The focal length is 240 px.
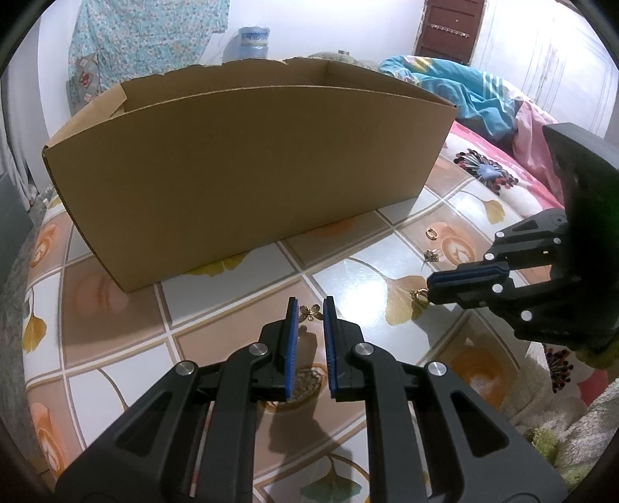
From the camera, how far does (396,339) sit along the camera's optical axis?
13.7 centimetres

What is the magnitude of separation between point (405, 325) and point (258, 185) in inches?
5.03

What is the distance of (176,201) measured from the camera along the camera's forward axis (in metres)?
0.106

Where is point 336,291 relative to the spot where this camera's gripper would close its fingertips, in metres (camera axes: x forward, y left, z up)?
(0.026, -0.017, 0.005)

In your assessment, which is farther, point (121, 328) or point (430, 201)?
point (430, 201)

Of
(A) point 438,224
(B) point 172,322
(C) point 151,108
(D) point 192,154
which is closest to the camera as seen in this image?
(C) point 151,108

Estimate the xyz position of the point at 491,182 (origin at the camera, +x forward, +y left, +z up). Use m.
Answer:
(0.296, -0.293, 0.104)

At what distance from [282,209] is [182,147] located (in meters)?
0.078

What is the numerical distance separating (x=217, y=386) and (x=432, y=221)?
23.4cm

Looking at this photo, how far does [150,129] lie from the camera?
7.2cm

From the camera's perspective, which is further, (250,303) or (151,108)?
(250,303)

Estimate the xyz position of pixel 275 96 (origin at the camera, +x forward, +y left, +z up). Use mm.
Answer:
(90, 16, 67)

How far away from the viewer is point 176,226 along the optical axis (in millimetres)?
117

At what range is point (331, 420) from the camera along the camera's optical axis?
0.332ft

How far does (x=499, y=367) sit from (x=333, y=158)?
0.199 metres

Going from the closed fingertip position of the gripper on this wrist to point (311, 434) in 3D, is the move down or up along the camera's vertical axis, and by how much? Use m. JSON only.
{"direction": "down", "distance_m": 0.062}

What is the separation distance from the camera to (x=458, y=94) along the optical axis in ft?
1.616

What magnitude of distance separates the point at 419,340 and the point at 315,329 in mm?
71

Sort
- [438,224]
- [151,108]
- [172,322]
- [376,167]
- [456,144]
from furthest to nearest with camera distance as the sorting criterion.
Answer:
[456,144] > [438,224] > [376,167] > [172,322] > [151,108]

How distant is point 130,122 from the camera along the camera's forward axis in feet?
0.210

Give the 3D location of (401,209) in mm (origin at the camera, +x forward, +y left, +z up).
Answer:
(228, -91, 38)

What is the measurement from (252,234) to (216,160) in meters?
0.064

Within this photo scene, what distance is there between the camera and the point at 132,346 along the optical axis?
10.5 cm

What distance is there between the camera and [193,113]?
0.078m

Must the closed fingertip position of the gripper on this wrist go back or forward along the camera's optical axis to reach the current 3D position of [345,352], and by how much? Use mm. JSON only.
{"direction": "back", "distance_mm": 51}

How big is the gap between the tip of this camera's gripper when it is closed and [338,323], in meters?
0.037

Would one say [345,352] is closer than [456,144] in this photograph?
Yes
